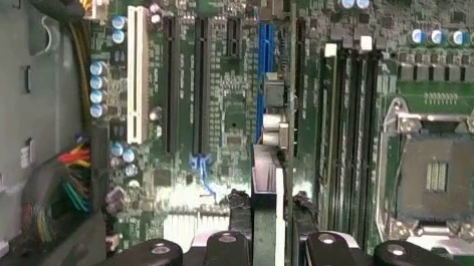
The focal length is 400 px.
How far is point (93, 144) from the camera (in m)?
0.245
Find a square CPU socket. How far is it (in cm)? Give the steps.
Pixel: (439, 176)
Edge pixels: (433, 221), (441, 135)
Size in pixels = √((441 − 433)² + (221 − 135)²) = 86 px
True size ≈ 5.8 cm
Depth = focal length × true size ÷ size in pixels = 400 × 5.8 ÷ 86 = 27.0 cm
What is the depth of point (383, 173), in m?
0.262
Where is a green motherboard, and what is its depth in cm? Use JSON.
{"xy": [232, 111], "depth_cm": 26.1}
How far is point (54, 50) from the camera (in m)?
0.229
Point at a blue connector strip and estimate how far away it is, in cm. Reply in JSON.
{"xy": [264, 44], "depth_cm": 24.7}
